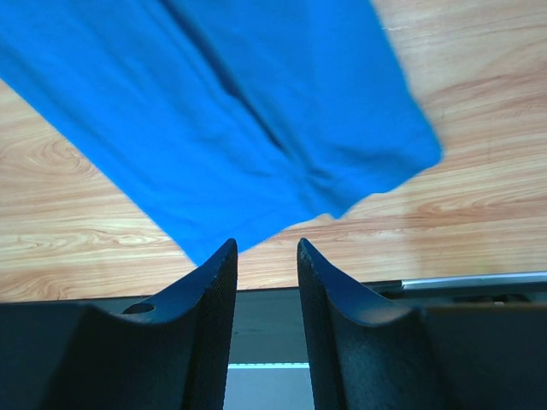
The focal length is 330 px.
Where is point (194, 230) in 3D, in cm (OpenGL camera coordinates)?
(-6.5, -2.3, -28.8)

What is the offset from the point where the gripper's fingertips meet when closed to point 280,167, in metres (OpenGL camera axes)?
(0.009, 0.046, -0.094)

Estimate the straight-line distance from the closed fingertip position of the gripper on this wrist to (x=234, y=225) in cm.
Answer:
13.3

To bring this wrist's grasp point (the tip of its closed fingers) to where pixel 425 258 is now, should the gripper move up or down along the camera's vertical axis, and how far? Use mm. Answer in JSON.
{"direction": "down", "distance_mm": 26}

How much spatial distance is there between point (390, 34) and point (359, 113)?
4.8cm

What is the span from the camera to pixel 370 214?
0.854 feet

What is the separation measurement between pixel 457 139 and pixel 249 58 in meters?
0.15

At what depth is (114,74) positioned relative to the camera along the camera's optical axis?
21.5 centimetres

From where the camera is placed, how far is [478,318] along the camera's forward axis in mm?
33

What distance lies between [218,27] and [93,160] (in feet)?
0.48

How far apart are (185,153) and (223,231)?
78 millimetres

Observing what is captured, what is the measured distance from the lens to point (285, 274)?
30.7 cm

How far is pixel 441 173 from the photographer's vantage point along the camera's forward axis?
0.768 feet

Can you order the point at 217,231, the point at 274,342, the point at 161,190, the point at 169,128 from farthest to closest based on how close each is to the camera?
1. the point at 274,342
2. the point at 217,231
3. the point at 161,190
4. the point at 169,128

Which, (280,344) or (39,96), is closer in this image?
(39,96)

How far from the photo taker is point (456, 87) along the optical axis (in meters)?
0.20

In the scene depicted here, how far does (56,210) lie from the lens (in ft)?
0.98

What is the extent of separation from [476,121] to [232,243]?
0.18 m

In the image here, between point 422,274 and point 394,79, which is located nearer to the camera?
point 394,79

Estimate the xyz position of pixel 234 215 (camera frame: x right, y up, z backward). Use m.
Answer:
(-0.029, -0.010, -0.273)

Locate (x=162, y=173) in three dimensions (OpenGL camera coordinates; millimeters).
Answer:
(-82, 23, -254)

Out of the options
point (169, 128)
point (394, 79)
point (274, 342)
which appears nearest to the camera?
point (394, 79)

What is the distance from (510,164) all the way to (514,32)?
85mm

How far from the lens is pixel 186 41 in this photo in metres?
0.20

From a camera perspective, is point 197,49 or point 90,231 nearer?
point 197,49

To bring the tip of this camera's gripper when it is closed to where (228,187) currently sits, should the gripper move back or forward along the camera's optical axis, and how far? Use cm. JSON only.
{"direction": "forward", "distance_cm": 10.7}

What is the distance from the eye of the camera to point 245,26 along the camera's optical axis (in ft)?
0.64
